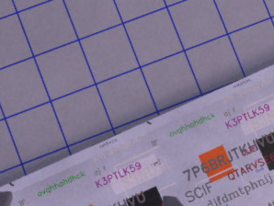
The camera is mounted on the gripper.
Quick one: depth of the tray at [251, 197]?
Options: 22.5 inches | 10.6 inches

10.6 inches

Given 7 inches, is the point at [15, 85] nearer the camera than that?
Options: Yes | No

No

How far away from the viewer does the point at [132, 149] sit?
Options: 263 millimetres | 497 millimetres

263 millimetres

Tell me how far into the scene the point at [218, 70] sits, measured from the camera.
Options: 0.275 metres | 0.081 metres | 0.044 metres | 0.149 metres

0.275 metres

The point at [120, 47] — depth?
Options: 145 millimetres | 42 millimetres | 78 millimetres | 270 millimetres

270 millimetres

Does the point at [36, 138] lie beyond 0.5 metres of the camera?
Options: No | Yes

No

